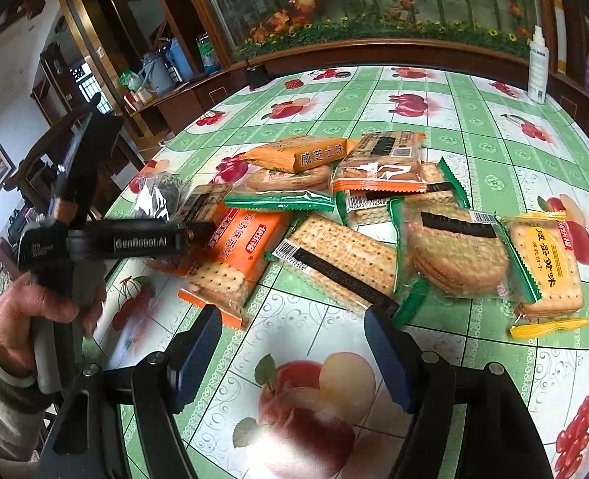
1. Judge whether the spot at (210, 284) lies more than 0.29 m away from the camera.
No
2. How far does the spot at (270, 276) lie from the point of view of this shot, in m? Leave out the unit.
0.185
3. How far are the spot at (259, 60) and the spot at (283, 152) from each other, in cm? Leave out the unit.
125.6
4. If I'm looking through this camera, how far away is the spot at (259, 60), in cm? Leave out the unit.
106.8
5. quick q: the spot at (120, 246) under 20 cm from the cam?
Yes
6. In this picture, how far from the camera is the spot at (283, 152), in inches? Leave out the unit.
7.9
